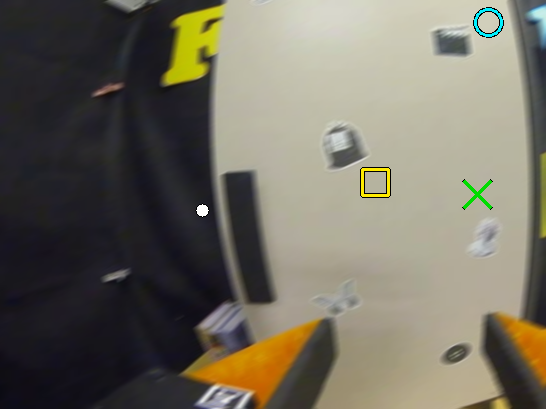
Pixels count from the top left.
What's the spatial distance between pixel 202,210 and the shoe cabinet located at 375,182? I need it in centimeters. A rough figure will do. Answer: Around 68 cm.
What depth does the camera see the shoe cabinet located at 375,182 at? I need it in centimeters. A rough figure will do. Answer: Around 31 cm.
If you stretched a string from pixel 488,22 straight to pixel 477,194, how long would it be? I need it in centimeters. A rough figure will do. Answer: Around 25 cm.
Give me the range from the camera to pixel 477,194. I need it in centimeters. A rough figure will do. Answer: Around 29 cm.
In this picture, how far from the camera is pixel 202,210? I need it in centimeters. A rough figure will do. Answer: Around 92 cm.
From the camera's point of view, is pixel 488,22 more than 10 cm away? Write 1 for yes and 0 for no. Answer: 1
